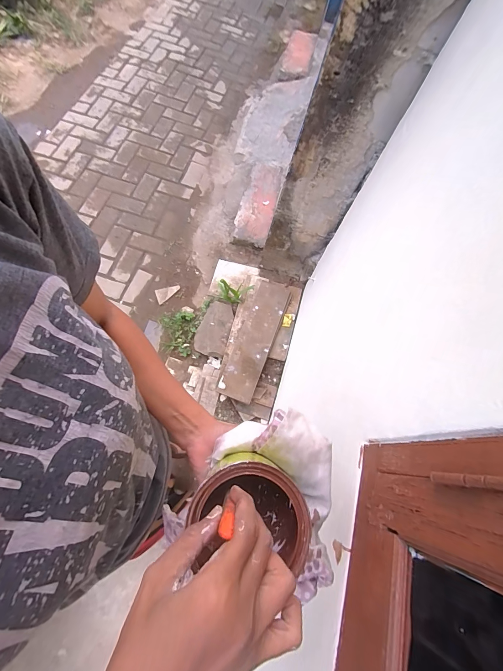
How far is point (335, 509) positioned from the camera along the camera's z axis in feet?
1.58

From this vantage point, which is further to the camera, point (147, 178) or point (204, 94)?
point (204, 94)

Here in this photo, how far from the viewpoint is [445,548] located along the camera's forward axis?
27.0cm

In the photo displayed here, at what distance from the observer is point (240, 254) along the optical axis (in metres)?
1.69

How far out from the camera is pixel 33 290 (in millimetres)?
183

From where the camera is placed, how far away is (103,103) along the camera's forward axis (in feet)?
6.71

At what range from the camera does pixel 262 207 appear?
181.2 centimetres

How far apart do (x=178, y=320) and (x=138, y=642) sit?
142.9cm

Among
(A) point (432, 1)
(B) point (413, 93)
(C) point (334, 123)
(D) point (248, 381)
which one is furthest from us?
(D) point (248, 381)

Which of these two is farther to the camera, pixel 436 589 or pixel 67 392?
pixel 436 589

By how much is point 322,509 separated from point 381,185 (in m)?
1.04

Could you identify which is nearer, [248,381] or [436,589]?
[436,589]

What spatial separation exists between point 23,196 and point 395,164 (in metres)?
1.07

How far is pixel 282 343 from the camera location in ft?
4.78

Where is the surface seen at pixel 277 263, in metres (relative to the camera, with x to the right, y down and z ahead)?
(0.135, -0.372, 1.555)

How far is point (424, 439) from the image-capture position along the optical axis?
1.134 feet

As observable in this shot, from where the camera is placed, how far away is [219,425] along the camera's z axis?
39.4cm

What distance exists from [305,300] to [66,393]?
4.188ft

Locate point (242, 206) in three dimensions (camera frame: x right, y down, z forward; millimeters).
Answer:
(-54, -746, 1743)

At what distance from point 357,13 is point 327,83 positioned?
0.15 m

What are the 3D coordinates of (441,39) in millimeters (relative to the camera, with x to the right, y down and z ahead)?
(417, -649, 663)

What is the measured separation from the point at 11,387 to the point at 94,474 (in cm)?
8.2

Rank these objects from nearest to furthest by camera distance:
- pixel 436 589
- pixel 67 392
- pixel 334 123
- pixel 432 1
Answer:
pixel 67 392
pixel 436 589
pixel 432 1
pixel 334 123
